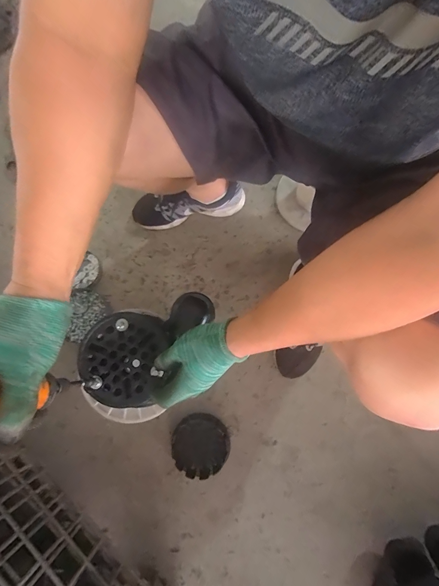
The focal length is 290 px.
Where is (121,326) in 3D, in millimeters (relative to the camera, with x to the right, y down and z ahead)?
(-145, 50, 438)

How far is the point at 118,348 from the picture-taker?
437mm

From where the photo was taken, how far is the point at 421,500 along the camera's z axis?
24.90 inches

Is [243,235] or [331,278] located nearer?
[331,278]

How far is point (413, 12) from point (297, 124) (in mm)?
116

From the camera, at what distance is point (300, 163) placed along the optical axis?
429 millimetres

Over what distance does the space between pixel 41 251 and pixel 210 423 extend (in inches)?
21.19

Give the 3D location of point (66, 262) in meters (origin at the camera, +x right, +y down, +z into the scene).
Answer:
(-0.144, -0.029, 0.278)

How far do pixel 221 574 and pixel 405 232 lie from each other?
2.612 ft

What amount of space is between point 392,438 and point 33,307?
2.537 ft

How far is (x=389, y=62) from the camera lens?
189 millimetres

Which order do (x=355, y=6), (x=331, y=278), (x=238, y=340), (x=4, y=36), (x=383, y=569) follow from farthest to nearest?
1. (x=4, y=36)
2. (x=383, y=569)
3. (x=238, y=340)
4. (x=331, y=278)
5. (x=355, y=6)

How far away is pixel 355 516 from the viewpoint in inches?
25.72

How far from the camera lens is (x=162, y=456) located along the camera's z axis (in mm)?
682

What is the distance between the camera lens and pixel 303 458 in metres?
0.68

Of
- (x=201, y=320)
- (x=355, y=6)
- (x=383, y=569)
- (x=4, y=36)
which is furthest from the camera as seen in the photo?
(x=4, y=36)

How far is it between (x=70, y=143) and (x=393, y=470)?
0.85 m

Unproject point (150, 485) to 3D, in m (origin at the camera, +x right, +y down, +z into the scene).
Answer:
(-0.158, 0.443, 0.679)

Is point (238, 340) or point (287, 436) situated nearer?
point (238, 340)

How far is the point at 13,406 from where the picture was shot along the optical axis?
225mm

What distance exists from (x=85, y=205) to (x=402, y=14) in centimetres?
27.2

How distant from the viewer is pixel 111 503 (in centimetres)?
67.5

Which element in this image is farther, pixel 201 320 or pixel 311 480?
pixel 311 480
